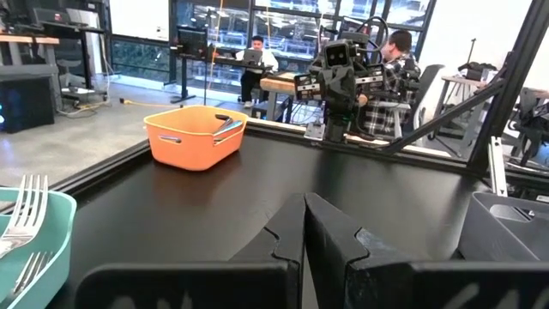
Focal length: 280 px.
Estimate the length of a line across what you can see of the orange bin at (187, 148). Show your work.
True span ~ 18.9 cm
Opposite edges: (148, 138), (242, 138)
Span in the image = 242 - 148 = 94 px
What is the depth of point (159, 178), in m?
0.471
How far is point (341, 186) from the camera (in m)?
0.534
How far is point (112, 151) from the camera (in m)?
2.431
